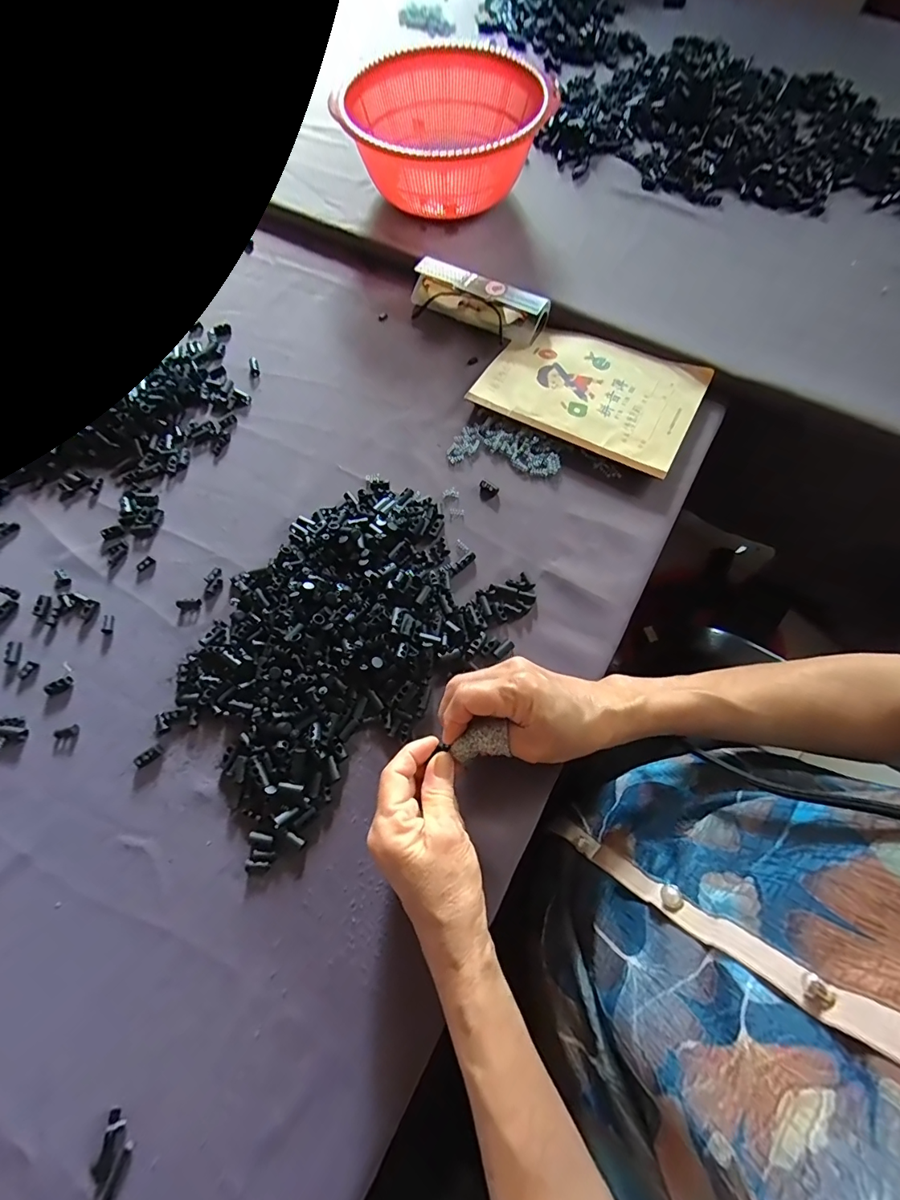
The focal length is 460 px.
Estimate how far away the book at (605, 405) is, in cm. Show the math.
Edge pixels: (500, 352), (689, 428)
Physical size ≈ 20.4 cm
Size in the image = √((689 - 500)² + (428 - 352)²) = 204 px
Depth = focal length · physical size / size in the image = 460 · 20.4 / 204 = 46.0 cm
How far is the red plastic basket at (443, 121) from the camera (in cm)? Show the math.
Edge pixels: (328, 107), (558, 107)
Physical size ≈ 27.9 cm
Size in the image = 558 - 328 = 230 px
Depth = focal length · physical size / size in the image = 460 · 27.9 / 230 = 55.8 cm
